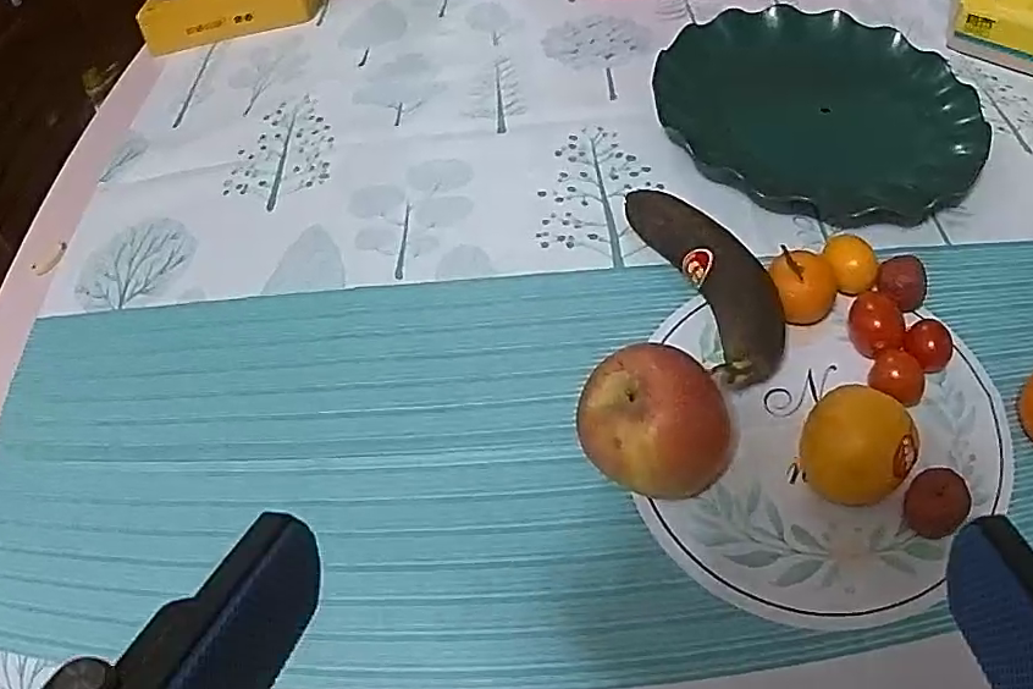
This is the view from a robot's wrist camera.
(1) Which side of the image centre has room free of the dark green scalloped plate seen at (x=815, y=111), right or left?
a: right
b: left
Solution: b
(2) Is the dark green scalloped plate seen at (x=815, y=111) lost if only the right half of the frame is kept?
a: no
b: yes
Solution: a
